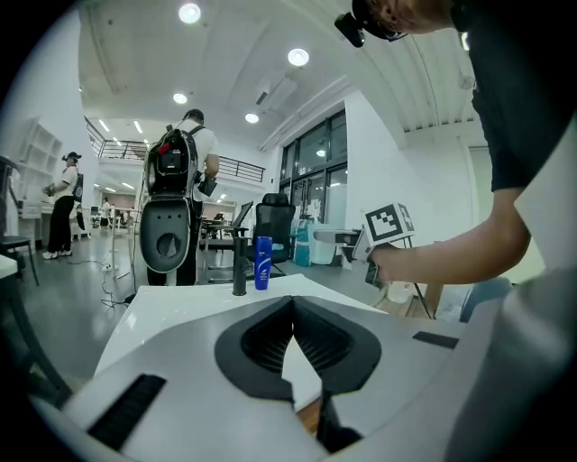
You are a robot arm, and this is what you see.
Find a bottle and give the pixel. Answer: [262, 263]
